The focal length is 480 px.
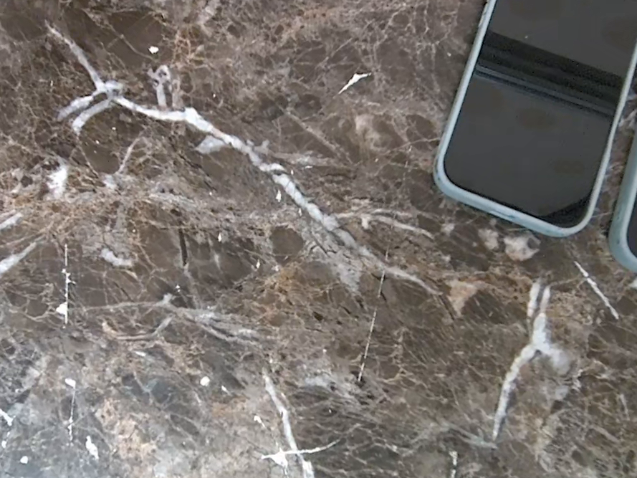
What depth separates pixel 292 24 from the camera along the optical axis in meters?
0.25

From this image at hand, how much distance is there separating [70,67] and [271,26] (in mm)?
103

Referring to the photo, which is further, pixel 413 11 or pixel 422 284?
pixel 413 11

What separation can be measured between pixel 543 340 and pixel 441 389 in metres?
0.05

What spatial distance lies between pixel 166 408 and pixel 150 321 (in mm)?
38

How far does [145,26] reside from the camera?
0.24 m

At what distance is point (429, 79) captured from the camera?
24.8cm

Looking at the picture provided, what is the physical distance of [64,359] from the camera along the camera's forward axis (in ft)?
0.69

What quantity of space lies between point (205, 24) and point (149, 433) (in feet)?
0.62

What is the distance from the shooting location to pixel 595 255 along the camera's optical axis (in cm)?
23.6

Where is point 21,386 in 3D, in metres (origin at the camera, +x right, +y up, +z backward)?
(-0.136, -0.063, -0.206)

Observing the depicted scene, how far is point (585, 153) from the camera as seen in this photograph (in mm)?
234

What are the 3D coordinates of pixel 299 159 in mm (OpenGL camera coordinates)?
(-10, 36, -236)

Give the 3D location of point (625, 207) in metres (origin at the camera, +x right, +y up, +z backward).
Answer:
(0.140, 0.013, -0.232)

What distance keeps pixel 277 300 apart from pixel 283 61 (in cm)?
11.2

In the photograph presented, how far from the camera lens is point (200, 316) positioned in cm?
21.8

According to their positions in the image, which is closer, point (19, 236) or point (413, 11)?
point (19, 236)

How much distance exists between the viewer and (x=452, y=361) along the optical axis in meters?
0.22

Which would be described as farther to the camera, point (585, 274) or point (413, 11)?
point (413, 11)

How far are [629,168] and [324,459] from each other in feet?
0.62

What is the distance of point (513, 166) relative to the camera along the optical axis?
0.759 feet
